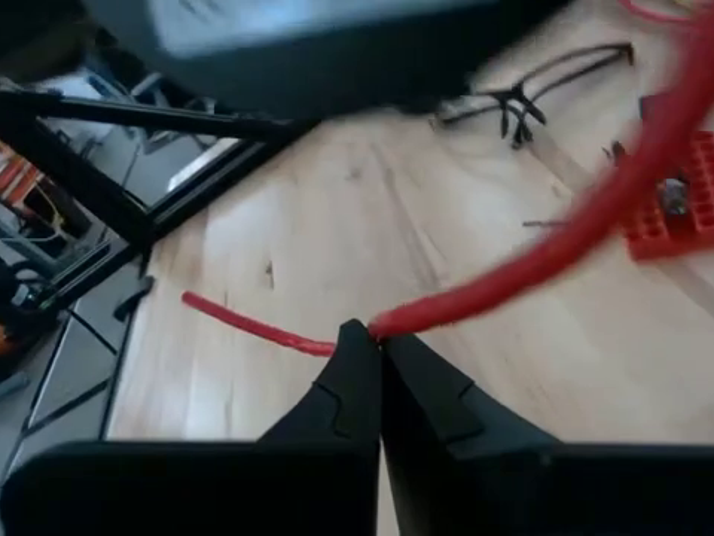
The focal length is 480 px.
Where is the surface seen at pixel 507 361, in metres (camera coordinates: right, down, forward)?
(0.075, 0.046, 0.246)

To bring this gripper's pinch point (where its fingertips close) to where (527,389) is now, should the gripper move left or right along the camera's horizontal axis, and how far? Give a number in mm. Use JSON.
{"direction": "right", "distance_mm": 75}

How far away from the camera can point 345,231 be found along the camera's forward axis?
39.7 cm

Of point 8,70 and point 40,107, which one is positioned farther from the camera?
point 40,107

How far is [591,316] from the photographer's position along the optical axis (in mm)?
237

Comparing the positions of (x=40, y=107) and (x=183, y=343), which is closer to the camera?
(x=183, y=343)

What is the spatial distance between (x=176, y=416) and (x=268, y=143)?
336 mm

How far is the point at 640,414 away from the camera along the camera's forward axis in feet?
0.654

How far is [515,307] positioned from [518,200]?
83 mm

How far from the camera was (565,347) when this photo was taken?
0.768ft

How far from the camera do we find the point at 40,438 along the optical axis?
205.5 cm

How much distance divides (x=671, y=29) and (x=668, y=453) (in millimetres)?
396

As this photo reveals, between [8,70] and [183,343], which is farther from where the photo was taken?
[183,343]

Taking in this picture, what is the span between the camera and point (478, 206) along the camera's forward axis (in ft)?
1.082

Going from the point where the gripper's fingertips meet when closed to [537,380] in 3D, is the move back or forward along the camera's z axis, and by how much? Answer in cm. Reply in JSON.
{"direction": "forward", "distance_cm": 12.1}

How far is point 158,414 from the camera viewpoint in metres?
0.378

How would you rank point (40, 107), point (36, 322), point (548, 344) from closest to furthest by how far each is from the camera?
point (548, 344) < point (40, 107) < point (36, 322)

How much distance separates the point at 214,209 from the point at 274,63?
0.563 metres

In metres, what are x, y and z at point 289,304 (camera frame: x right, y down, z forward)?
(-0.054, 0.028, 0.377)

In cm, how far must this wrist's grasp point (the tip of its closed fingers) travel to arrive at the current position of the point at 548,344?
15.8

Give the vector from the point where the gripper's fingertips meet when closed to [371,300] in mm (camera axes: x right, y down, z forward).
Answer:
(5, 4, 218)

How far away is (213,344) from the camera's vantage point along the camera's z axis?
0.398 metres

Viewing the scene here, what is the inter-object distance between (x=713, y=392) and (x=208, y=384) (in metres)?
0.310

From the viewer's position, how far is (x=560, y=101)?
35.1 centimetres

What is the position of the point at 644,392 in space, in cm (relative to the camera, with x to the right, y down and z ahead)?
(11.8, 5.1, 20.4)

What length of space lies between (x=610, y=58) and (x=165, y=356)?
0.424 meters

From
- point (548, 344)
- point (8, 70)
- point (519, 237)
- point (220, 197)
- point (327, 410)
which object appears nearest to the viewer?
point (327, 410)
